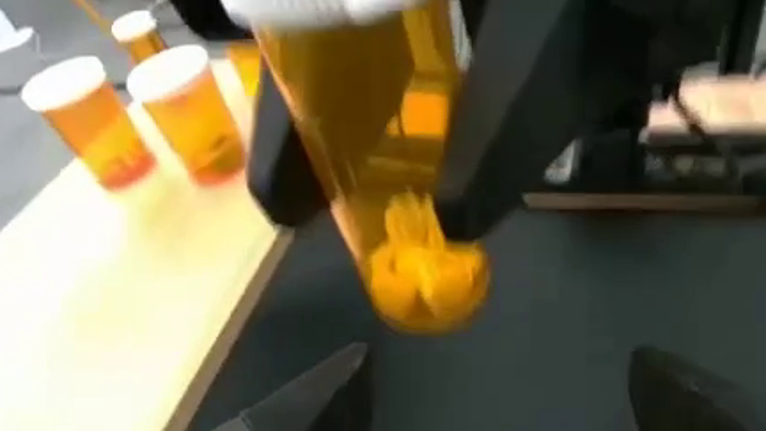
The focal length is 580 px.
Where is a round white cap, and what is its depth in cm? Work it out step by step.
Location: (71, 78)
Endpoints: (25, 102), (101, 64)
Apparent size = √((101 − 25)² + (102 − 64)²) = 85 px
Physical size ≈ 4.6 cm
Depth = focal length × physical size ÷ apparent size = 580 × 4.6 ÷ 85 = 31.4 cm
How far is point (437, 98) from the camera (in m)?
0.07
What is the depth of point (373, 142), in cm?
7.6
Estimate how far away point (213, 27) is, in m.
0.16
